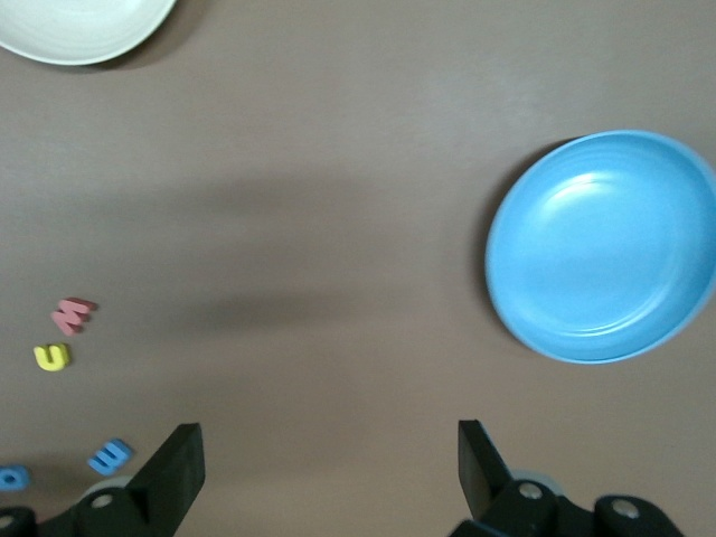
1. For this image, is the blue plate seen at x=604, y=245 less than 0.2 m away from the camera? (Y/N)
N
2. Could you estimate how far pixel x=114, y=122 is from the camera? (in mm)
~352 mm
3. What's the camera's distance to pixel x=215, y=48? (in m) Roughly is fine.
~0.34 m
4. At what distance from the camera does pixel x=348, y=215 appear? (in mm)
~372 mm
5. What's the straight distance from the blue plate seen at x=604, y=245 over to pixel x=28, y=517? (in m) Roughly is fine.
~0.41 m
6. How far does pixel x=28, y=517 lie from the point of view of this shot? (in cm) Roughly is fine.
~10 cm
